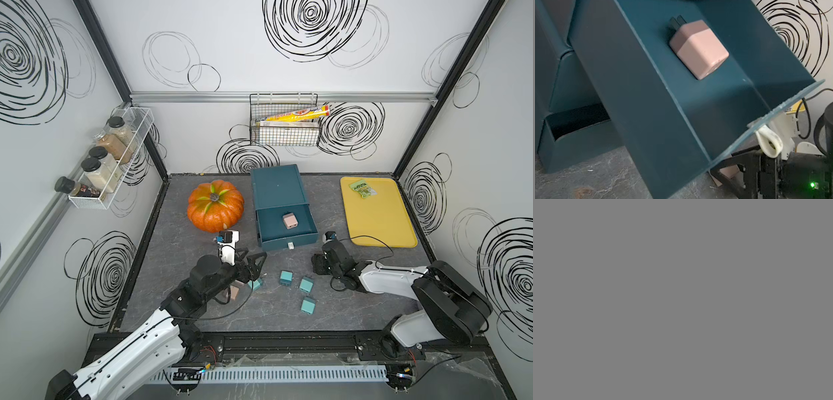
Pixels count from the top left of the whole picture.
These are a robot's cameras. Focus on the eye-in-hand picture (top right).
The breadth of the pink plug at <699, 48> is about 4.3 cm.
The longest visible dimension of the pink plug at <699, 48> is 6.6 cm.
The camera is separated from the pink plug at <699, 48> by 23.1 cm.
